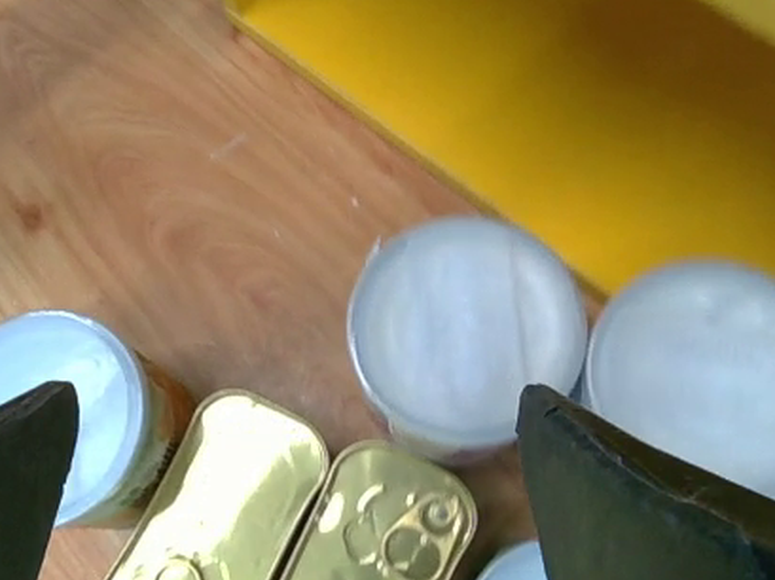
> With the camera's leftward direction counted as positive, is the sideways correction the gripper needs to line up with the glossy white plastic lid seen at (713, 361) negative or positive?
negative
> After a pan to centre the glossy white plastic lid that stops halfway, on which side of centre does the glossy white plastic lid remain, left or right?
right
